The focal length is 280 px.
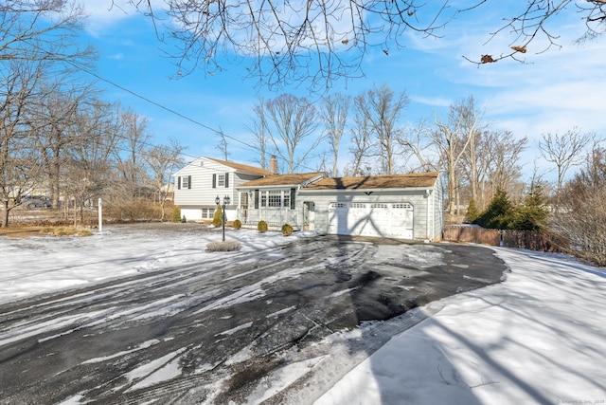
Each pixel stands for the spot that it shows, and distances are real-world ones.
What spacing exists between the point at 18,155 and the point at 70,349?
51.5ft

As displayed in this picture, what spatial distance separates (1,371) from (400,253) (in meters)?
10.6

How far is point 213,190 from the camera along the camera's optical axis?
77.5 ft

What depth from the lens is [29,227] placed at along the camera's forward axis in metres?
17.7

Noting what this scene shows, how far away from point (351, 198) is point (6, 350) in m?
15.6

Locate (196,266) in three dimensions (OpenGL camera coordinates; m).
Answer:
(-3.24, -1.93, -8.42)

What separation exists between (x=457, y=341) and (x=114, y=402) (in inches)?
148

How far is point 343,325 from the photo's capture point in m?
4.09

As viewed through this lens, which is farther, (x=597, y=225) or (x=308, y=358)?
(x=597, y=225)

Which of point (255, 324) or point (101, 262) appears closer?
point (255, 324)

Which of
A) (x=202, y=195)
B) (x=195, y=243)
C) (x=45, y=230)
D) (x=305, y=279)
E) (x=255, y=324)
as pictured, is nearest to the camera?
(x=255, y=324)

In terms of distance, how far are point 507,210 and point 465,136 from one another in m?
18.3

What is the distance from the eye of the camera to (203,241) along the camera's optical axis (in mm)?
13461

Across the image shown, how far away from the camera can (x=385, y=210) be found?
16.4 m

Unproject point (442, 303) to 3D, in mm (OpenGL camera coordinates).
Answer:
(2598, -1867, -5152)

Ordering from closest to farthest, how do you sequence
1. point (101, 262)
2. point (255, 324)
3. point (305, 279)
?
point (255, 324), point (305, 279), point (101, 262)

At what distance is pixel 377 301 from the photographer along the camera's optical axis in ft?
17.2

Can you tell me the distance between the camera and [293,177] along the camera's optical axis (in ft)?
69.9

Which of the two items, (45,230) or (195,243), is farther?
(45,230)

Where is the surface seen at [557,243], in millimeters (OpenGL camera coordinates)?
(10938, -1752, -11914)

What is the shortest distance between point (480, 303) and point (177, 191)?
25981mm

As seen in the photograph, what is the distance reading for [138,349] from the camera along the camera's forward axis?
3412 millimetres

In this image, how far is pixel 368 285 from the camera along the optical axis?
6.30 m
